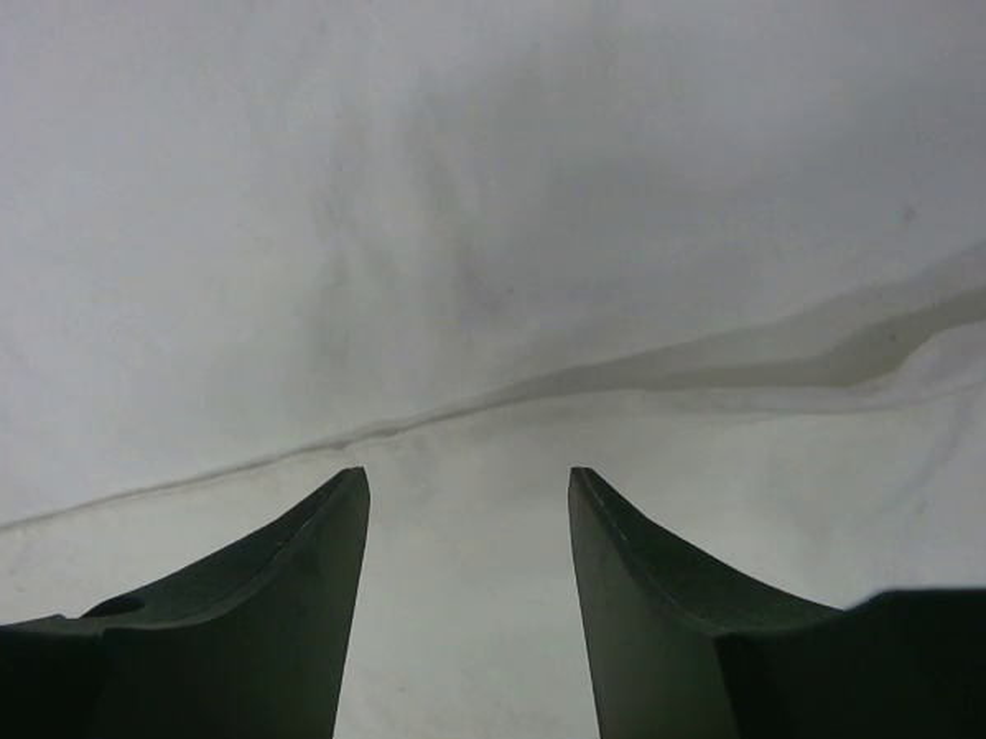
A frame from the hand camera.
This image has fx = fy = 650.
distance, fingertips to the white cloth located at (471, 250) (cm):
6.9
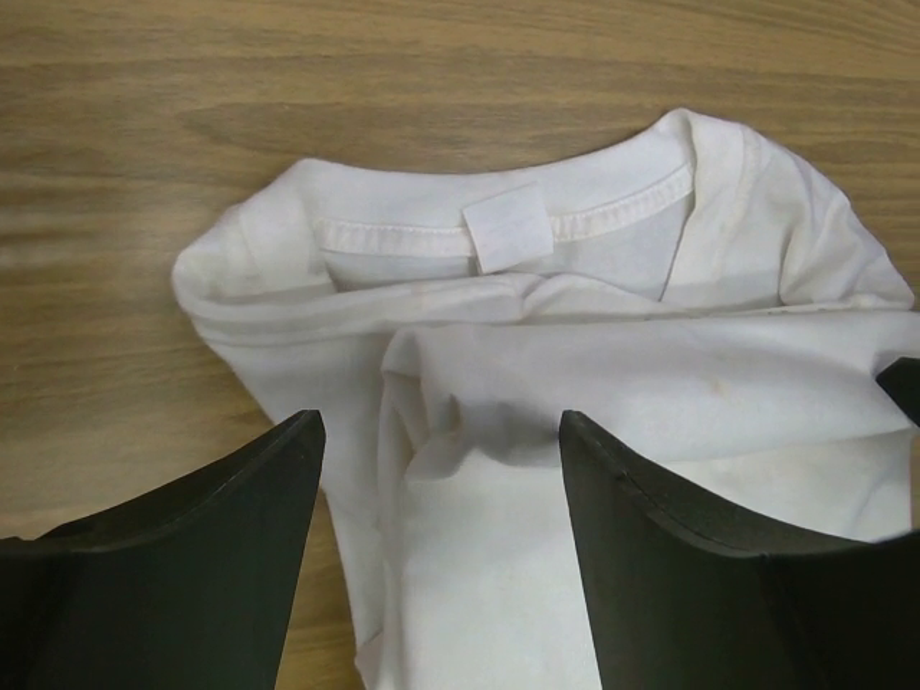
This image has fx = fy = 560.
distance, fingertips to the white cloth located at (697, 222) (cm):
14.1
